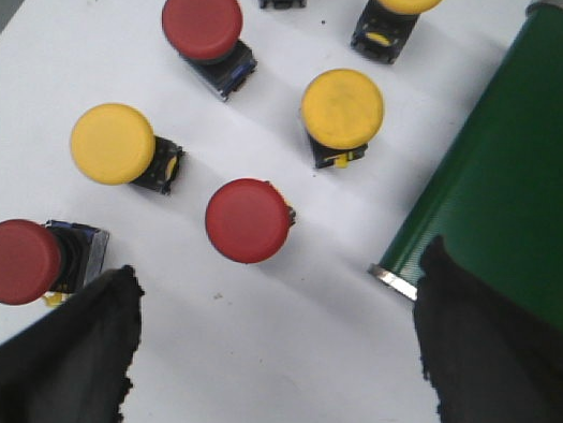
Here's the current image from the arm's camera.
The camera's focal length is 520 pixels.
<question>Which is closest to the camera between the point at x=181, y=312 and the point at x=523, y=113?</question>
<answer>The point at x=523, y=113.</answer>
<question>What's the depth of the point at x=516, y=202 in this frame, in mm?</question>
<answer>241 mm.</answer>
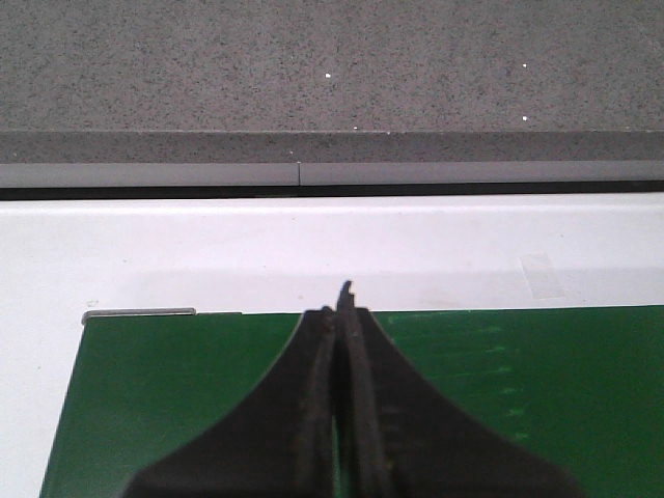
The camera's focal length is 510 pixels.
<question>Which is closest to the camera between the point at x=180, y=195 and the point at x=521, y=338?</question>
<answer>The point at x=521, y=338.</answer>
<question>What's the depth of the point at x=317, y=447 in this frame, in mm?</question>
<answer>67 mm.</answer>
